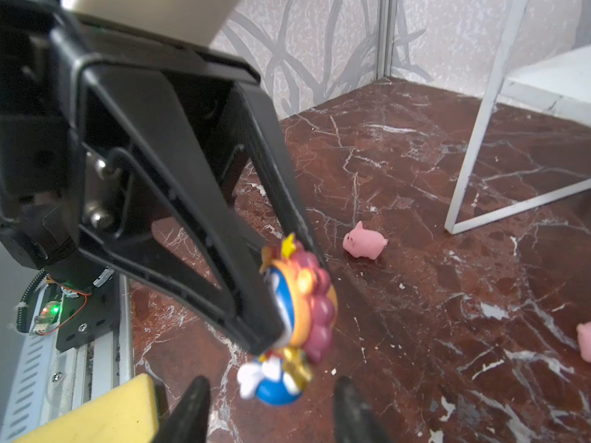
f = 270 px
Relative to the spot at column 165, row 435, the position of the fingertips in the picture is higher.
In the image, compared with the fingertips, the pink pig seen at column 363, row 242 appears higher.
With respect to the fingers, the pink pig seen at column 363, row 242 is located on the right.
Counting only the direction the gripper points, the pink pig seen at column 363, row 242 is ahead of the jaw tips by 8 inches.
